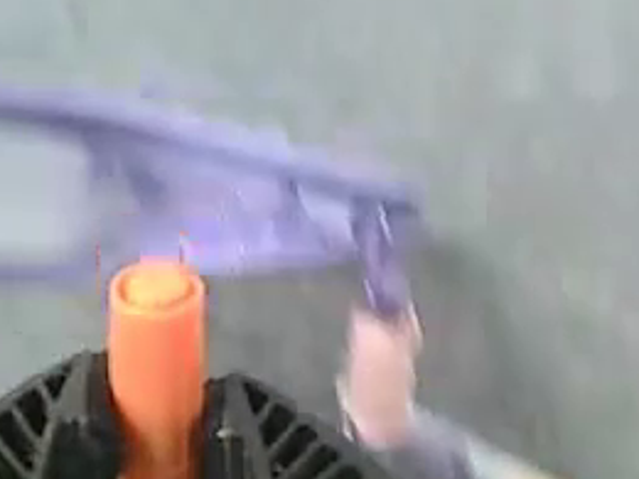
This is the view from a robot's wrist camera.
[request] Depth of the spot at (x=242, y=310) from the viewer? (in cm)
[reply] The camera is 41.1 centimetres from the spot at (x=242, y=310).
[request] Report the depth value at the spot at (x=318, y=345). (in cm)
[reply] Somewhere near 40.6 centimetres.
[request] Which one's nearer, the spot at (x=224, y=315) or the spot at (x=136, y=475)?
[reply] Going with the spot at (x=136, y=475).
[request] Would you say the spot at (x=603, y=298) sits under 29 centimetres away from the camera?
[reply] Nope
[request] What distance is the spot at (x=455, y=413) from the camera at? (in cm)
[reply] Somewhere near 39.5 centimetres.
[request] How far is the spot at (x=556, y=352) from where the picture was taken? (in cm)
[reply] Somewhere near 41.2 centimetres.
